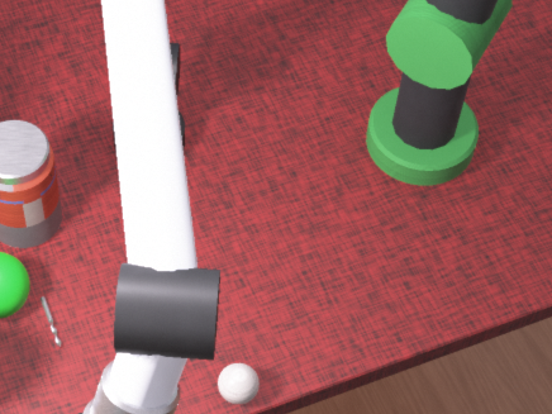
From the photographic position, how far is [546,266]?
1.38 meters

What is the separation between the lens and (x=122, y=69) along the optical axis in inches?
36.26

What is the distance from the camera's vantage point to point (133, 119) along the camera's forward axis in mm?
901

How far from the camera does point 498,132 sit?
1477mm

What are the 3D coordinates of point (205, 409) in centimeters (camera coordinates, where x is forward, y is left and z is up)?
(126.4, 6.8, -19.6)

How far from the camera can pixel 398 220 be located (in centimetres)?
140.2

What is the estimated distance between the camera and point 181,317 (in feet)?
2.72

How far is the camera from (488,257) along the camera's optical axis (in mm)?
1382

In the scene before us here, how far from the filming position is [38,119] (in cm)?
145.2

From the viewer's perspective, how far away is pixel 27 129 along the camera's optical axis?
4.213ft
